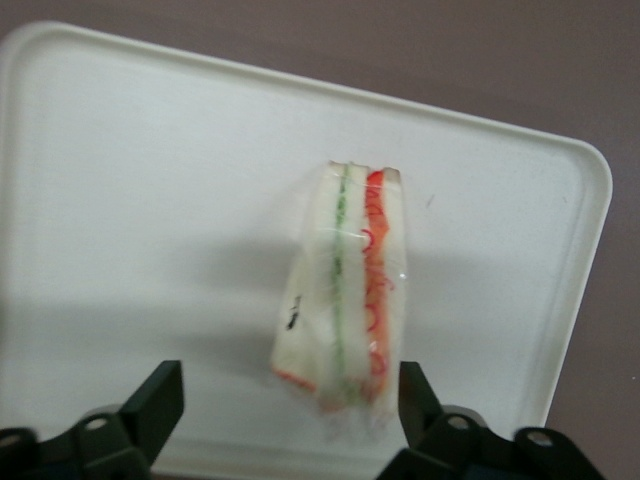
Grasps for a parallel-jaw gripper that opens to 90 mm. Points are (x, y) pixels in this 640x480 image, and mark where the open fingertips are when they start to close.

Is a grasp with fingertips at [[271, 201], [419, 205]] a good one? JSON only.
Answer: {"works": false, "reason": "slips"}

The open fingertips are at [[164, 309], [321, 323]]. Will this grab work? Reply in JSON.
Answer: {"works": false, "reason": "finger_hits_object"}

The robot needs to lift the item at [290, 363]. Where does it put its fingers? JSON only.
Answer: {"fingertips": [[271, 270], [406, 296]]}

